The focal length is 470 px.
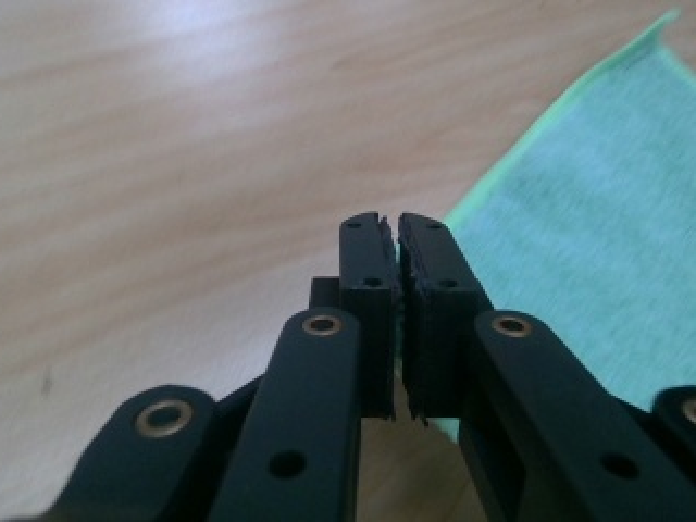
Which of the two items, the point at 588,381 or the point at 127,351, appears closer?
the point at 588,381

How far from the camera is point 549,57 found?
226mm

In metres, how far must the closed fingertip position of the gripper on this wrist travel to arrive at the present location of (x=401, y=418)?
0.051

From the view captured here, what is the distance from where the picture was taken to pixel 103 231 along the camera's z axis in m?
0.158

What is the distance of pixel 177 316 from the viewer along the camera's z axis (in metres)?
0.146

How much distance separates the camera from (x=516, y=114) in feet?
0.671

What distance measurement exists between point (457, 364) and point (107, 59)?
192 mm

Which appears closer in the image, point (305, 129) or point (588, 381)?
point (588, 381)

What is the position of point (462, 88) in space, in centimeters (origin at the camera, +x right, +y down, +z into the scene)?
(5.1, -7.7, 20.9)

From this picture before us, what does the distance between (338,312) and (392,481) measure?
7.0 cm

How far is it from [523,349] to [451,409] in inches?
0.89

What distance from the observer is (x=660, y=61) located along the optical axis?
233 millimetres

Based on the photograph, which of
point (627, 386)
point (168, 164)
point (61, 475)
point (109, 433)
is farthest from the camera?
point (168, 164)

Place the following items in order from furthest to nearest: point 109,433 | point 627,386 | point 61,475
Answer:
point 627,386 > point 61,475 > point 109,433

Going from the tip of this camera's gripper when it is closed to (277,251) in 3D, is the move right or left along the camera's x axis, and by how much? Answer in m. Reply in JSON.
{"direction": "left", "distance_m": 0.036}

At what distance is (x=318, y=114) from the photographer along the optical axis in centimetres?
19.3

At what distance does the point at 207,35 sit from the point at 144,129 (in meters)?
0.059

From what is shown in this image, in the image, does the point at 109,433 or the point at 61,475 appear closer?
the point at 109,433

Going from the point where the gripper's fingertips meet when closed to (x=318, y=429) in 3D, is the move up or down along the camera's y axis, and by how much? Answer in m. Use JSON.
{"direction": "down", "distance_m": 0.018}

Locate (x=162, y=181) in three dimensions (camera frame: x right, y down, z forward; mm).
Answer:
(-66, -28, 170)

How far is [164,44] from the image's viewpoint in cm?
20.4

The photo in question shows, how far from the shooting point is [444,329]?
3.35 inches

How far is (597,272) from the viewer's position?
16.9cm

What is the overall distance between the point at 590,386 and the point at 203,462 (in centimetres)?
5.2

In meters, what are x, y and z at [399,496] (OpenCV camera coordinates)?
(0.014, 0.064, 0.128)

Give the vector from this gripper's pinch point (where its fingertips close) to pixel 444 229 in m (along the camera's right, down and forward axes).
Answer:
(0.012, -0.010, 0.006)

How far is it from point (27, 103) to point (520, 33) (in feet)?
0.726
